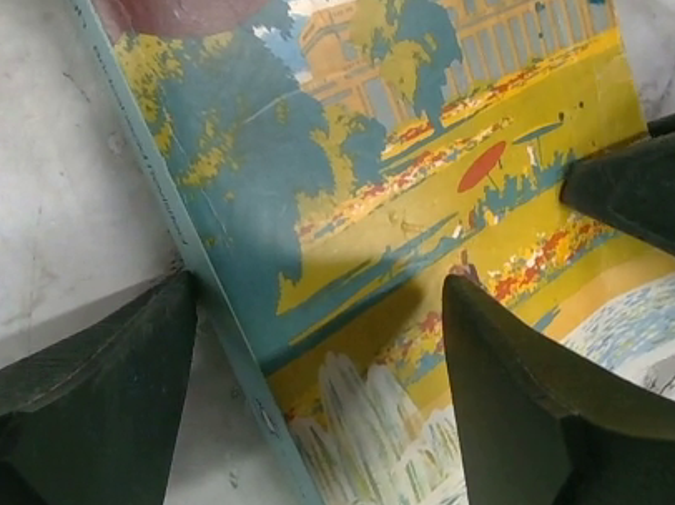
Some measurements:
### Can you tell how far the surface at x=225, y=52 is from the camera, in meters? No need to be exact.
0.12 m

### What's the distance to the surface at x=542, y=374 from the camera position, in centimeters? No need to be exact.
9 cm

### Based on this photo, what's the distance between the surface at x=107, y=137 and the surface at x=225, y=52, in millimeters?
36 mm

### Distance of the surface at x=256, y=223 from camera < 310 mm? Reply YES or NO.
YES

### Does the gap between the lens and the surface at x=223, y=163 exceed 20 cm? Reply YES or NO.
NO

